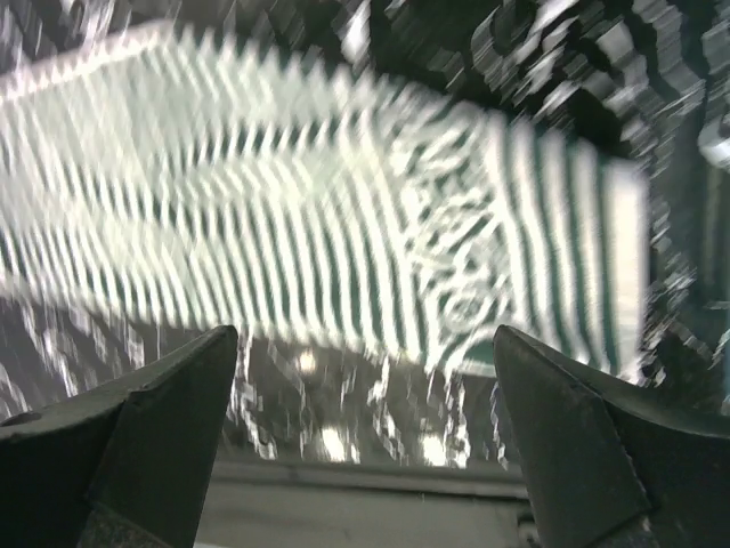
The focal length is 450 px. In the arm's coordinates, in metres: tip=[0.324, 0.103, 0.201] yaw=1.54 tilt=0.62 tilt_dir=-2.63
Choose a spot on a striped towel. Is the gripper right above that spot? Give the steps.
Striped towel: at (201, 179)
Where the gripper would land: (460, 219)
Offset right in the picture ≈ -0.219 m
Offset up in the picture ≈ 0.021 m
Picture right, in the arm's axes = (cos(yaw), sin(yaw)) = (cos(1.54), sin(1.54)) = (0.031, 1.000)
Picture up, in the arm's axes = (-sin(yaw), cos(yaw)) = (-1.000, 0.031)
Move = offset right × picture right + offset up × picture up = -0.219 × (0.031, 1.000) + 0.021 × (-1.000, 0.031) = (-0.028, -0.218) m
Goal = tip + move = (0.324, 0.103) + (-0.028, -0.218) = (0.296, -0.115) m
Length of the move = √((-0.028)² + (-0.218)²) = 0.220 m
Lined up (within 0.02 m)? 0.220 ≥ 0.02, so no
